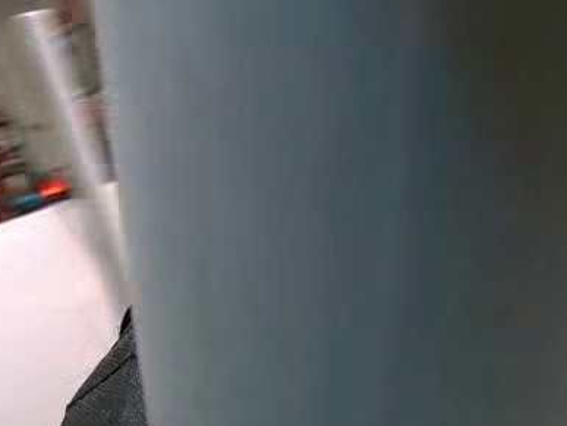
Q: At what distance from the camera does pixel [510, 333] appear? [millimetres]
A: About 49 millimetres
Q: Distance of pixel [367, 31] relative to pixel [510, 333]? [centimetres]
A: About 2.7 centimetres
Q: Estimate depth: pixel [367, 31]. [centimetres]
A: About 4.0 centimetres
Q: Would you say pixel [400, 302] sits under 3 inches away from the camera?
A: Yes
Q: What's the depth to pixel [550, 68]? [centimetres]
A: About 4.1 centimetres
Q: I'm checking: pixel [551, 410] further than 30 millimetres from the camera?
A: Yes
